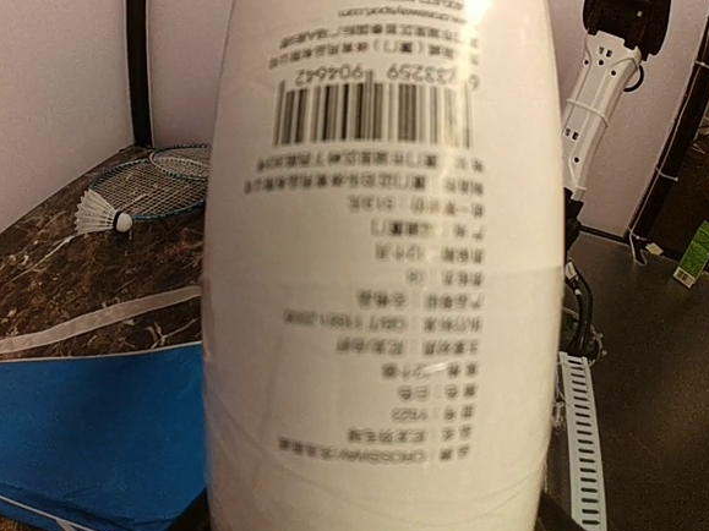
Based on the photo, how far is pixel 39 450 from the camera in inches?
9.91

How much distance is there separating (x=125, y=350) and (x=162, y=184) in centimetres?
35.1

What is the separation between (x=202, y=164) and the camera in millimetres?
706

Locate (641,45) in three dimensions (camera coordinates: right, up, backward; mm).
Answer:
(302, 230, -328)

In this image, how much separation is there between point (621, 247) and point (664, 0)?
47.3 centimetres

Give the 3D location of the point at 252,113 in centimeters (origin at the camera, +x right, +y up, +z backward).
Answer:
(-1.2, 1.8, -4.8)

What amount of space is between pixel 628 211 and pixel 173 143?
3.065ft

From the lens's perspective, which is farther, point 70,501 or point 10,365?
point 10,365

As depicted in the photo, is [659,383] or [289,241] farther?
[659,383]

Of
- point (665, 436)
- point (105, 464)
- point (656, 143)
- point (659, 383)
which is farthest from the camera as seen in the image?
point (656, 143)

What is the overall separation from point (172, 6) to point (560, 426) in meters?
0.905

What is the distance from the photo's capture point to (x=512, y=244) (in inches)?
1.79

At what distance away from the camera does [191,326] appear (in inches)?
16.50

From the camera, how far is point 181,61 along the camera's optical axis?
2.344 ft

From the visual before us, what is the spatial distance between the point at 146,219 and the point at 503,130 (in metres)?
0.599

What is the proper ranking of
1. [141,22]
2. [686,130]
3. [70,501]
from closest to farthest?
[70,501] < [686,130] < [141,22]

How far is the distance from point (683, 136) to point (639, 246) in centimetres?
22.1

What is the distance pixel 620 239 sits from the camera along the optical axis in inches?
26.67

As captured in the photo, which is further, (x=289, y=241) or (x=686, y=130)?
(x=686, y=130)

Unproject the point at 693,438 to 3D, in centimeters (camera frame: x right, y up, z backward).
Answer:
(38.6, -20.1, -34.2)

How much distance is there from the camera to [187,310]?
43.5cm

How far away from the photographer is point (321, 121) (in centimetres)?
4.4

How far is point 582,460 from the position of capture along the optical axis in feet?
1.082
